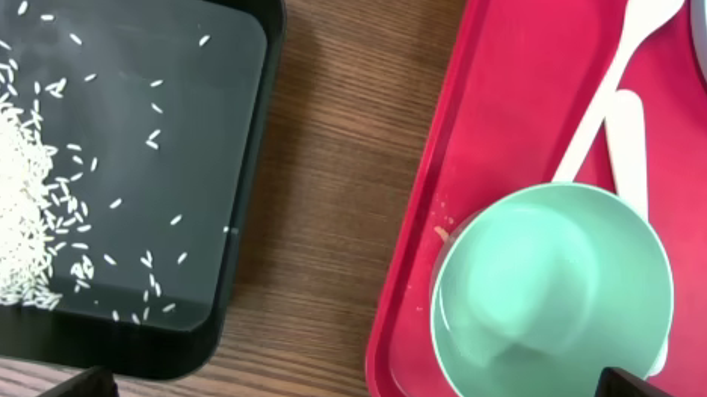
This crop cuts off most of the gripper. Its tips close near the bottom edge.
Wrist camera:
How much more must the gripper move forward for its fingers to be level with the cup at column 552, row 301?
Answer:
I'd say 15.4 centimetres.
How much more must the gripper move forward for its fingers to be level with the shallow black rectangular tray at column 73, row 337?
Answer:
I'd say 11.2 centimetres.
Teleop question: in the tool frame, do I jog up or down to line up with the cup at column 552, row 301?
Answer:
Shift down.
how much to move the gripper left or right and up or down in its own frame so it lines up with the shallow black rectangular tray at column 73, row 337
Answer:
Move 13.6 centimetres left and 8.0 centimetres down.
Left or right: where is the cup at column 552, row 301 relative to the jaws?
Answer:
Should be right.
